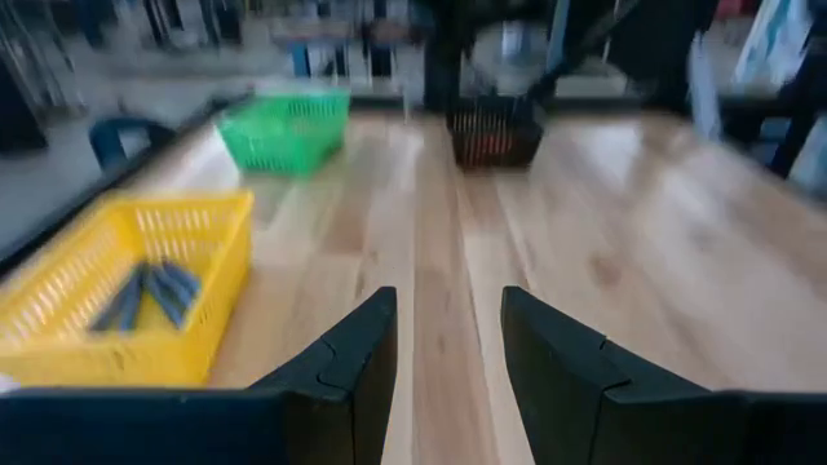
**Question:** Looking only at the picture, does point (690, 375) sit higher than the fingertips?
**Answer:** No.

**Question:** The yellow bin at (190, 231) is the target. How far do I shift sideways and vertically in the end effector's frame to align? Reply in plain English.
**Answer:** It's 19.1 cm left and 5.5 cm down in the gripper's frame.

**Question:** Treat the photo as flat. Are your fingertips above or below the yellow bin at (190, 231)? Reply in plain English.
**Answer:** The fingertips appear below the yellow bin at (190, 231) in the photo.

